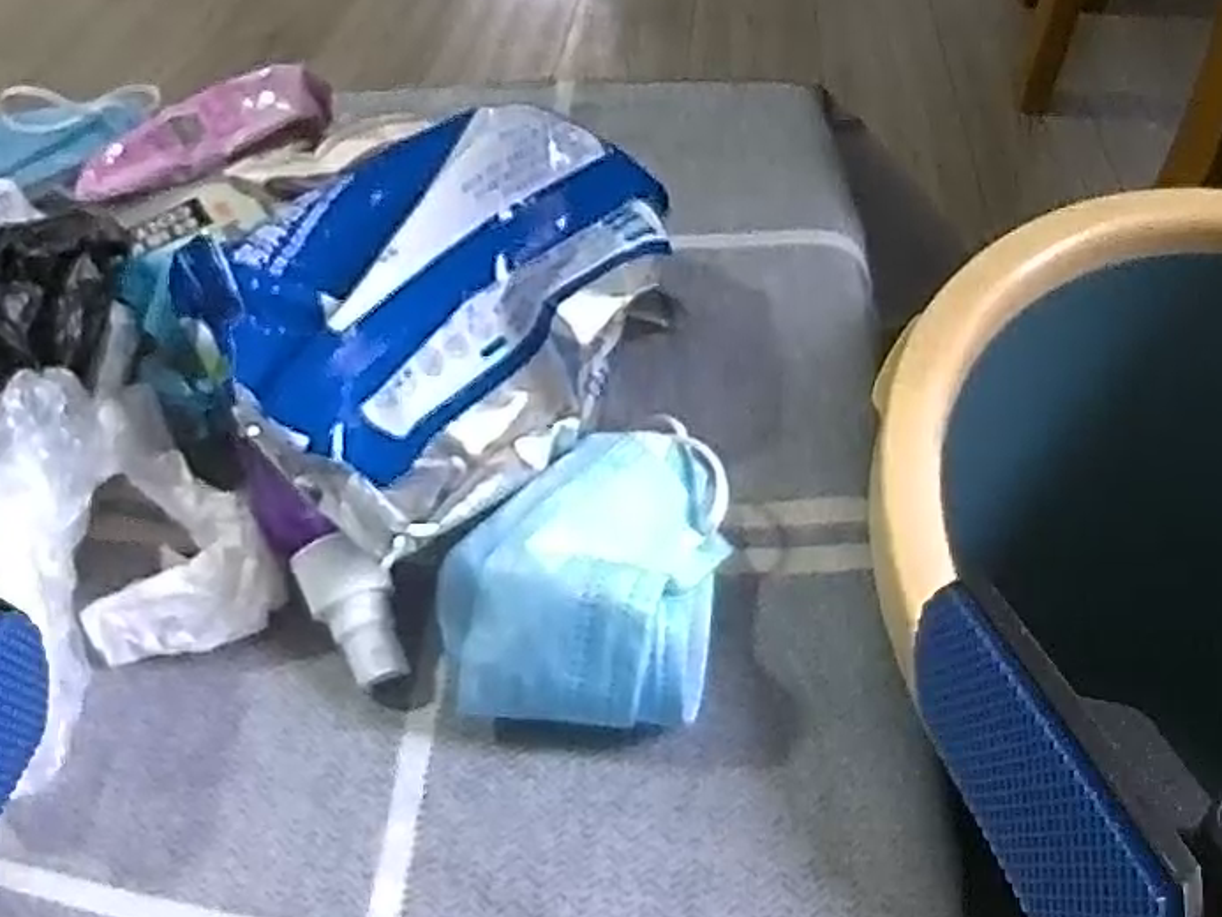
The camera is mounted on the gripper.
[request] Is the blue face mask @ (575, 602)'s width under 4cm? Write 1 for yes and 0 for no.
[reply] 0
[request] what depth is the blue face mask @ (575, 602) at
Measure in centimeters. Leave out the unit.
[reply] 22.3
